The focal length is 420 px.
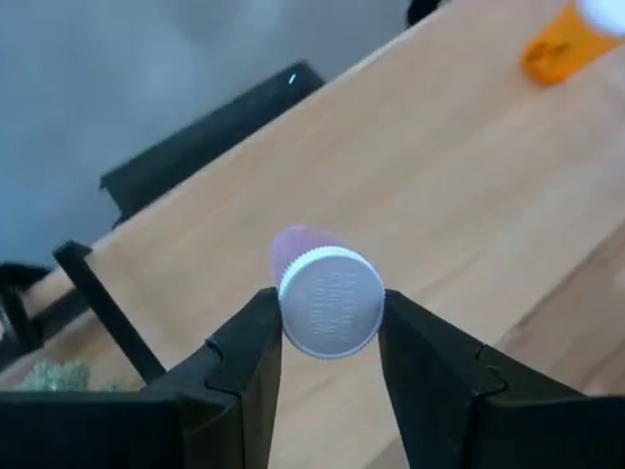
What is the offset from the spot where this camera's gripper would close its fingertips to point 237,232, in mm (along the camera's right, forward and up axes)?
(-51, 140, 21)

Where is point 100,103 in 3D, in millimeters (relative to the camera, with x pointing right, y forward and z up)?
(-556, 1086, 344)

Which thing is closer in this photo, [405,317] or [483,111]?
[405,317]

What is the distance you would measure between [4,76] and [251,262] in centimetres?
120.0

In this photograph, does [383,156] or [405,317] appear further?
[383,156]

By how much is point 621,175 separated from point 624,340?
231mm

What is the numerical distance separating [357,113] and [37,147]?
42.01 inches

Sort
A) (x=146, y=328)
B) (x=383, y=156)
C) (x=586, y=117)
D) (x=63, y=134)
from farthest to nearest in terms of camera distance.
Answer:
(x=63, y=134) > (x=586, y=117) > (x=383, y=156) > (x=146, y=328)

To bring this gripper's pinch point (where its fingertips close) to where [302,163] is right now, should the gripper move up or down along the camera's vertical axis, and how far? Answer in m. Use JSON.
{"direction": "up", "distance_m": 0.064}

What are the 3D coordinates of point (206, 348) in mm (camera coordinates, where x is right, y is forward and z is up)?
(-18, 70, -19)

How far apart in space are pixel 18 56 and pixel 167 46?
38.3 cm

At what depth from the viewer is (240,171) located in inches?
10.15

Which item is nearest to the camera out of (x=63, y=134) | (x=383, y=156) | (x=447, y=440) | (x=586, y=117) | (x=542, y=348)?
(x=447, y=440)

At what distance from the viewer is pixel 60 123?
106.1 centimetres

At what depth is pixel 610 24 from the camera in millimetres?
248

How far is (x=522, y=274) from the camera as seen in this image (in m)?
0.272

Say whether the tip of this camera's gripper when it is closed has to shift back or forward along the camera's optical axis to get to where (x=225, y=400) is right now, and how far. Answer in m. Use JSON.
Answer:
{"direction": "back", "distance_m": 0.055}

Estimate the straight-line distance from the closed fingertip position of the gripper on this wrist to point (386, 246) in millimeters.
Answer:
157

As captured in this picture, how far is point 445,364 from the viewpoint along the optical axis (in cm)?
6.9

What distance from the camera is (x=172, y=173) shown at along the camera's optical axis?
759 mm

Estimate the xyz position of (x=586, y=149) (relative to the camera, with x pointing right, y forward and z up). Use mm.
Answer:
(189, 296, 59)

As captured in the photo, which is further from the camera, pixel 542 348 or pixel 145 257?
pixel 542 348

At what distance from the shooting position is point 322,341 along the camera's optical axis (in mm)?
98

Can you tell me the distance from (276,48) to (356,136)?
1043 mm

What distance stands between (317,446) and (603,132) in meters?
0.285

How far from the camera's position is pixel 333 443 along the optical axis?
0.775ft

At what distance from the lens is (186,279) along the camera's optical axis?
24.2cm
